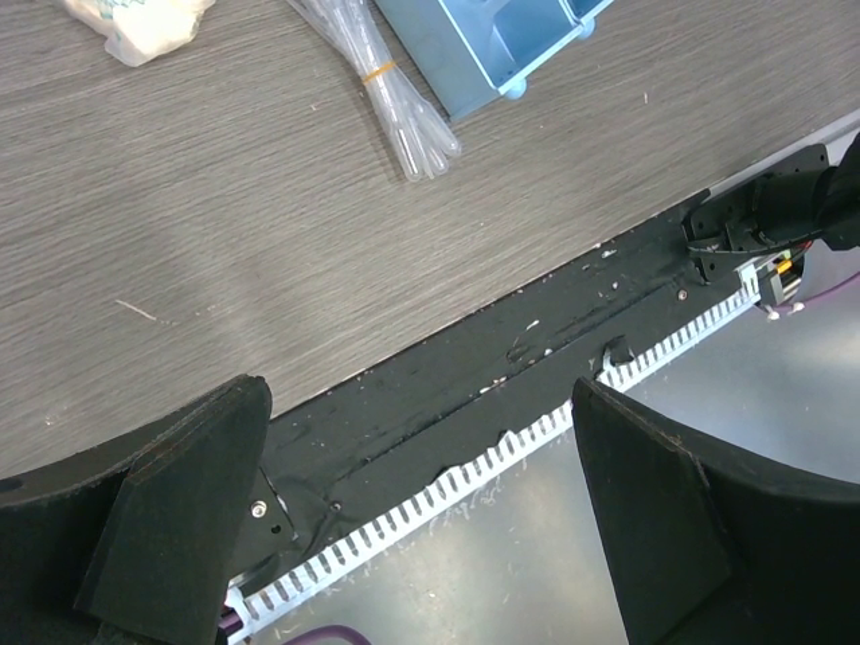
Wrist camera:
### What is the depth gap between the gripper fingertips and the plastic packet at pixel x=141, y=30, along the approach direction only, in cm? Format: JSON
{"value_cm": 22}

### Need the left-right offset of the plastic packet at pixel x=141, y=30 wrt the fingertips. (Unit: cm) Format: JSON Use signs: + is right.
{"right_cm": -15}

